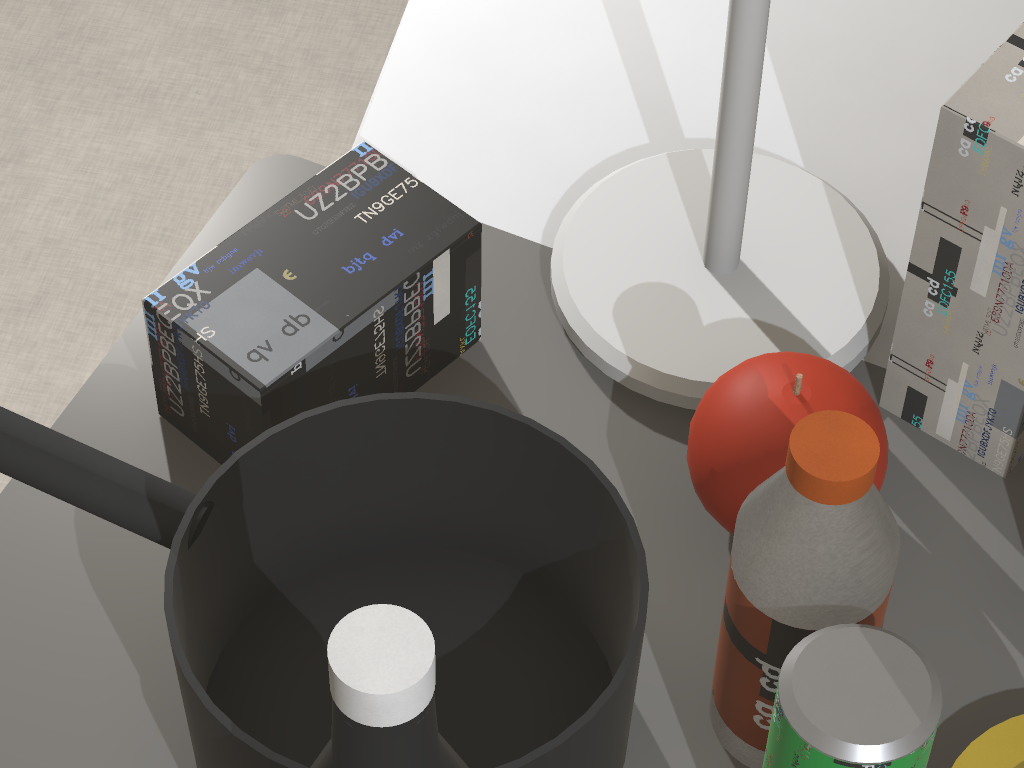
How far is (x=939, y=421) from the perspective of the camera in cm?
102.4

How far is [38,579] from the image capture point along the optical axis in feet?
3.221

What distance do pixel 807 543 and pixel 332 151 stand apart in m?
1.338

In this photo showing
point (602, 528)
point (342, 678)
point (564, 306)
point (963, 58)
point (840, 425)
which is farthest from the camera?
point (963, 58)

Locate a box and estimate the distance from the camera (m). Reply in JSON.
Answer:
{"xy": [316, 304], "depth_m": 0.978}

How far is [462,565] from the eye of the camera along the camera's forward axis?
0.984 meters

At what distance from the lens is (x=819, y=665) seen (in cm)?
80.3

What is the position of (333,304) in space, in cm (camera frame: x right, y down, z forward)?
(-7.0, -3.1, 97.8)

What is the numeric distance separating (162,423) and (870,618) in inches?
12.87

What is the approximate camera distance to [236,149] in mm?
2122

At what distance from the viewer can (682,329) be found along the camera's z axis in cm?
104.6

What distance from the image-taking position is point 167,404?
1022mm

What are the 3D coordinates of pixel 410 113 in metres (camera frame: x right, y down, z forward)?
(-0.047, -0.126, 1.152)

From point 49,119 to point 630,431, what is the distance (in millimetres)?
1220

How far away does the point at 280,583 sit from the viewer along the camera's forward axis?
0.974m

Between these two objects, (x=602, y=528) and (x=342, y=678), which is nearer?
(x=342, y=678)

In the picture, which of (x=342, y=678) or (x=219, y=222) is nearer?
(x=342, y=678)

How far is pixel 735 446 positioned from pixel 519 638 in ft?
0.369
